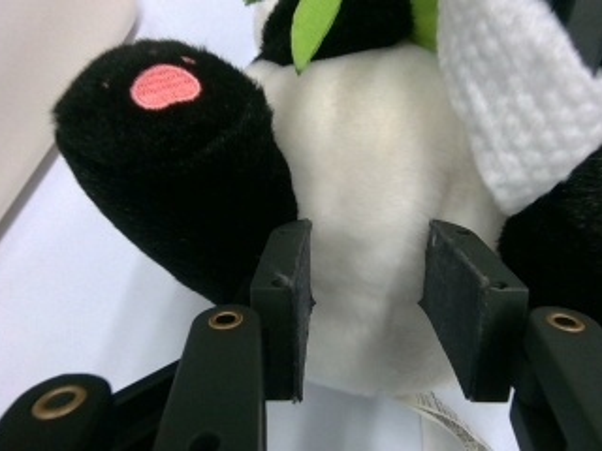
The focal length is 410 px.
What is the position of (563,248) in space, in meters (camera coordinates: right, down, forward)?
(0.061, 0.006, 0.090)

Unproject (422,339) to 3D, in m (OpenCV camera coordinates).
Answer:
(0.031, 0.029, 0.102)

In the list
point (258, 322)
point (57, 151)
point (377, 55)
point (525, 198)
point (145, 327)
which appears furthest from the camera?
point (57, 151)

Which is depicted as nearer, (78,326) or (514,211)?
(514,211)

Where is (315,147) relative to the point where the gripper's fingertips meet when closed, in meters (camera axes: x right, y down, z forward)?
(-0.014, -0.030, 0.005)

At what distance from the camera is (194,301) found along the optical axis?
0.199 meters

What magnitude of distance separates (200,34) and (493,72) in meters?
0.234

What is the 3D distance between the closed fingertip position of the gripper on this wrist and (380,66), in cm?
5.5

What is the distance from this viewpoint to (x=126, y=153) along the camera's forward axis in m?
0.089

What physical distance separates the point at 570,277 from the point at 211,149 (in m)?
0.088

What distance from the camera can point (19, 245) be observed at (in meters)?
0.218

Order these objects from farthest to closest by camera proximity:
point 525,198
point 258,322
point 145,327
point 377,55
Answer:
point 145,327 > point 377,55 > point 525,198 > point 258,322

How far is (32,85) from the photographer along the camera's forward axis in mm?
212

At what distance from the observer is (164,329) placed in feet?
0.638

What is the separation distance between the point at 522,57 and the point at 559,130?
1.8cm

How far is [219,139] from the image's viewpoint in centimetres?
9.1

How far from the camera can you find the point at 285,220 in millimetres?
102

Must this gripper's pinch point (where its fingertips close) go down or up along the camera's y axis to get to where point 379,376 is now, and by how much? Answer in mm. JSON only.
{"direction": "down", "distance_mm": 33}

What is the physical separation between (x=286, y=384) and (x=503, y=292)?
0.040 metres

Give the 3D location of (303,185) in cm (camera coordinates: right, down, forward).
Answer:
(0.1, -1.1, 11.3)

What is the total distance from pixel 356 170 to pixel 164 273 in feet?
0.429

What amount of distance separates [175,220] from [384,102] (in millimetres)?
65

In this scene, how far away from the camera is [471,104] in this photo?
0.096 meters

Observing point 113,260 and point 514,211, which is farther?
point 113,260

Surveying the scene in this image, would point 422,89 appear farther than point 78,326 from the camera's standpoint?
No

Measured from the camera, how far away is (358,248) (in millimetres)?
98

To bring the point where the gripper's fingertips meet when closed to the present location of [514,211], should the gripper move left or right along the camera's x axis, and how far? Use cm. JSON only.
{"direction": "right", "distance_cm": 3.6}
